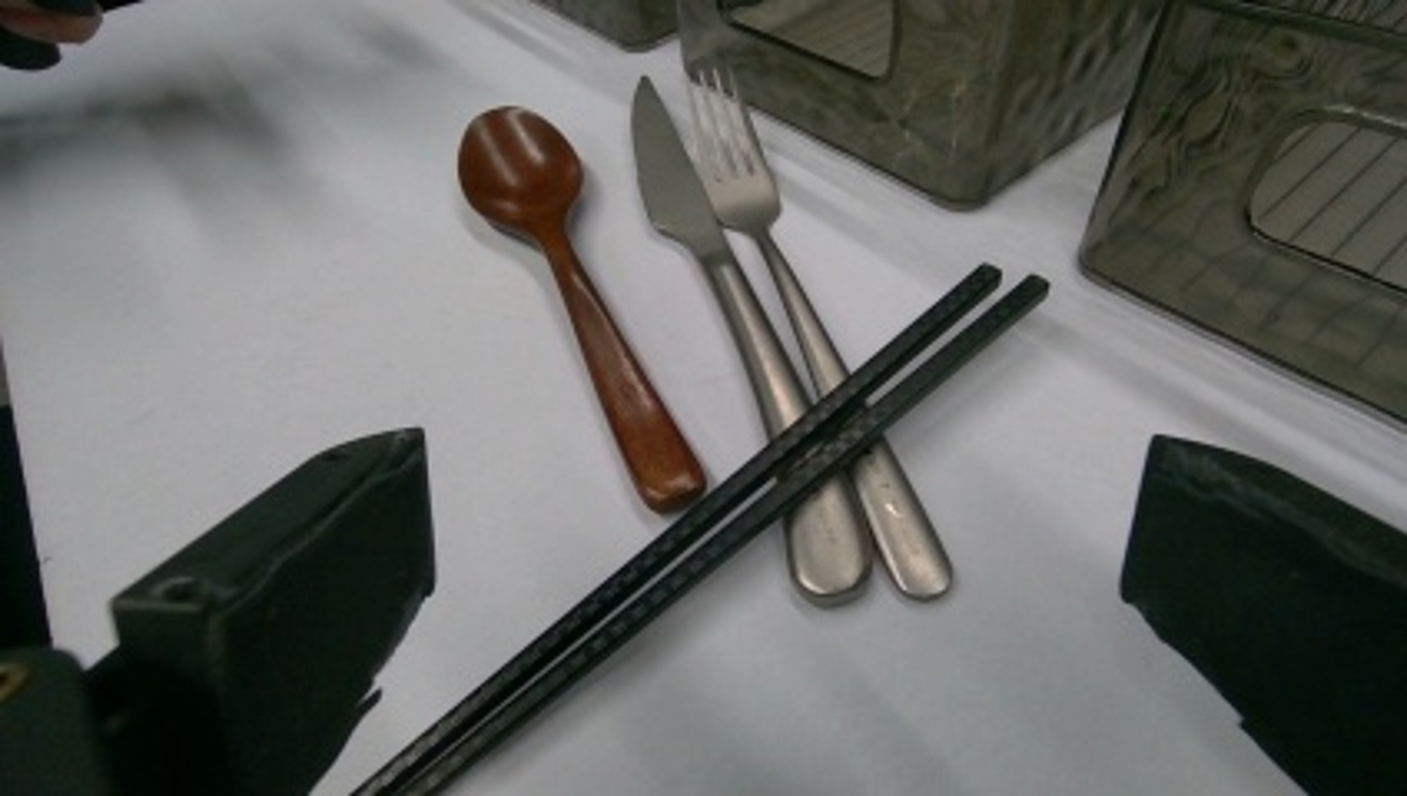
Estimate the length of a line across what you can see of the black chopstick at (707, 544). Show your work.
True size ≈ 1.3 cm
Edges: (683, 515), (722, 561)
Size in the image = √((722 - 683)² + (561 - 515)²) = 60 px
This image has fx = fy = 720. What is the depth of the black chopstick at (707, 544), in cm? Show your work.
Distance = focal length · true size / size in the image = 720 · 1.3 / 60 = 15.6 cm
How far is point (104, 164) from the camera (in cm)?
31.8
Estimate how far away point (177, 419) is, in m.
0.206
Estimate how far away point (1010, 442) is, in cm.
16.7
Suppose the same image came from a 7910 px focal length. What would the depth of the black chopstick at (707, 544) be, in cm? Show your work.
Distance = focal length · true size / size in the image = 7910 · 1.3 / 60 = 171.4 cm
